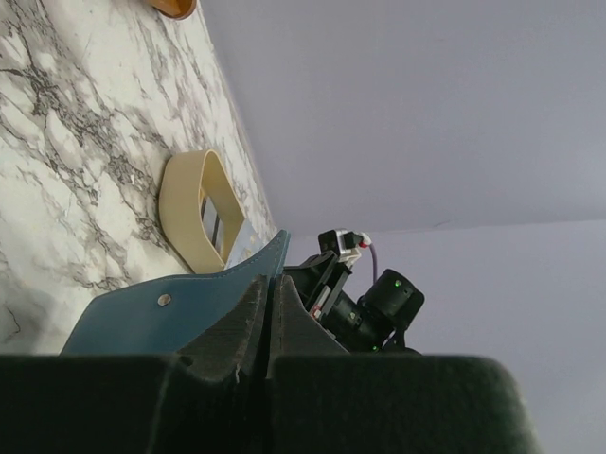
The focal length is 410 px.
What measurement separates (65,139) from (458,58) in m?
0.570

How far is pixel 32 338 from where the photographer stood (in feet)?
0.716

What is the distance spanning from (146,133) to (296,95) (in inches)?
14.80

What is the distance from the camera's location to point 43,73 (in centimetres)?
24.0

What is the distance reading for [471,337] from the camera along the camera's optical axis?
2.868 feet

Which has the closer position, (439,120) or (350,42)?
(350,42)

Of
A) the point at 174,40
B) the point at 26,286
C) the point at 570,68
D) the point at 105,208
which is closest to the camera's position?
the point at 26,286

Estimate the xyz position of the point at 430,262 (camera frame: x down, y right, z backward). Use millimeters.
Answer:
(85, 302, -982)

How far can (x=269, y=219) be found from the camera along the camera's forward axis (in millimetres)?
951

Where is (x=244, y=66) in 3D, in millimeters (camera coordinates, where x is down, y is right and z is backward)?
(-252, -92, -645)

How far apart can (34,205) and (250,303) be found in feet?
0.599

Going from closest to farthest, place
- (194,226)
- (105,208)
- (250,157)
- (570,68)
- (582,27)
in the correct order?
(105,208)
(194,226)
(582,27)
(570,68)
(250,157)

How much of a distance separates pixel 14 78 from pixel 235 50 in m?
0.446

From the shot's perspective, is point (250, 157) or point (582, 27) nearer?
point (582, 27)

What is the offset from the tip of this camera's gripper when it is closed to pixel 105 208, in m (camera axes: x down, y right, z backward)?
(-0.034, -0.134, -0.147)

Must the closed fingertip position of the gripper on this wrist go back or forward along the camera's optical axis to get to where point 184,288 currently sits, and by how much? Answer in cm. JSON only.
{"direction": "forward", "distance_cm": 3.0}

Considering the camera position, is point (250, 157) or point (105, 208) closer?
point (105, 208)

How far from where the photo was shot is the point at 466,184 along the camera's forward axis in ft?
2.882

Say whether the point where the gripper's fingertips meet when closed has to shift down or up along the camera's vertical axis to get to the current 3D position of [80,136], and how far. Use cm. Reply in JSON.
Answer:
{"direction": "up", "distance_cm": 8.1}

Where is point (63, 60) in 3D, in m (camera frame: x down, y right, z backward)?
(-0.108, -0.155, -0.260)

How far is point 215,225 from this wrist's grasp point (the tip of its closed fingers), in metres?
0.370

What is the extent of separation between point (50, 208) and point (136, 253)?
103 millimetres

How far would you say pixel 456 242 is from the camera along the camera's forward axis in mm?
997

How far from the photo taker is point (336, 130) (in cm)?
75.7

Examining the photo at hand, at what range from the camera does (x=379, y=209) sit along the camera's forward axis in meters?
0.962

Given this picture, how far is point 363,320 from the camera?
0.531m

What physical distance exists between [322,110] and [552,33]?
1.160ft
